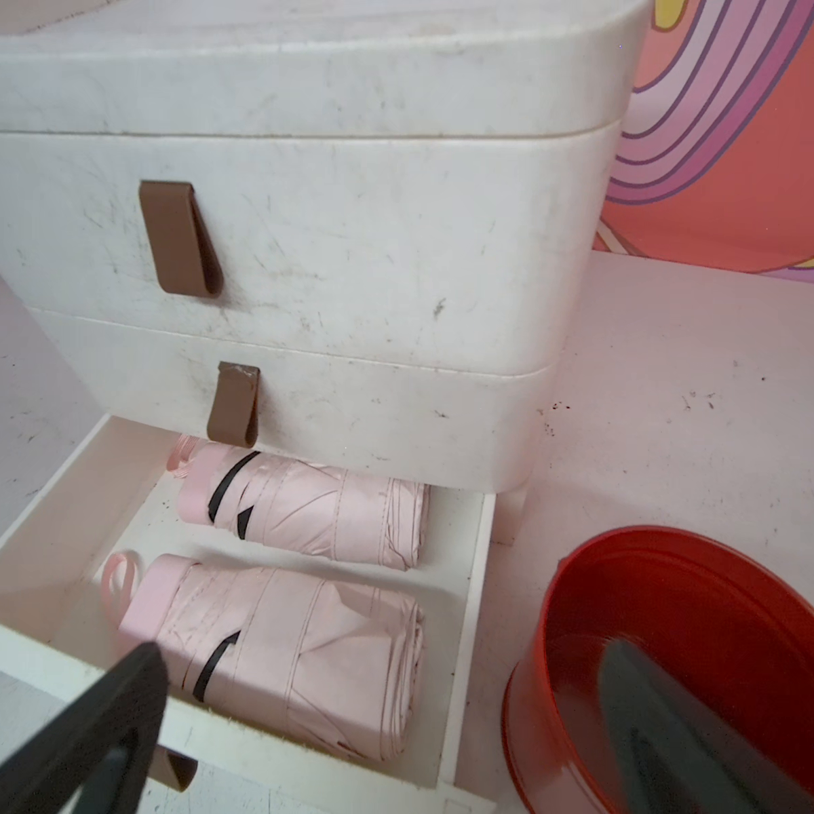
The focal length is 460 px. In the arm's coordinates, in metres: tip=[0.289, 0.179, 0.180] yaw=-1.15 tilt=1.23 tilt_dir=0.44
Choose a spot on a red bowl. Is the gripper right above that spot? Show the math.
Red bowl: pixel (708, 635)
Where the gripper would land: (409, 785)
Error right in the image ≈ 0.126 m
Error up in the image ≈ 0.039 m
Image right, in the arm's axes = (cos(yaw), sin(yaw)) = (cos(-1.15), sin(-1.15)) = (0.408, -0.913)
Image up, in the arm's axes = (-sin(yaw), cos(yaw)) = (0.913, 0.408)
Move = error right × image right + error up × image up = 0.126 × (0.408, -0.913) + 0.039 × (0.913, 0.408) = (0.087, -0.099) m
New position = tip + move = (0.289, 0.179) + (0.087, -0.099) = (0.376, 0.080) m
Distance to move = √(0.087² + (-0.099)²) = 0.132 m
Lined up (within 0.02 m)? 0.132 ≥ 0.02, so no
